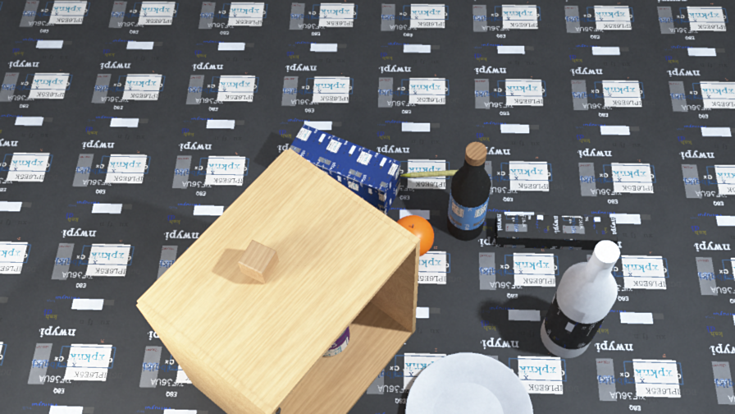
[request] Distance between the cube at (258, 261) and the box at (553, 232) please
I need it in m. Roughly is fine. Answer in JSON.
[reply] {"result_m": 0.6}
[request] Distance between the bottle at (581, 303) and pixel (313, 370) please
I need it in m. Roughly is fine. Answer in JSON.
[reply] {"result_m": 0.4}
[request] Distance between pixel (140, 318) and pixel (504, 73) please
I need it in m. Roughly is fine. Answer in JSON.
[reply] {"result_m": 0.8}
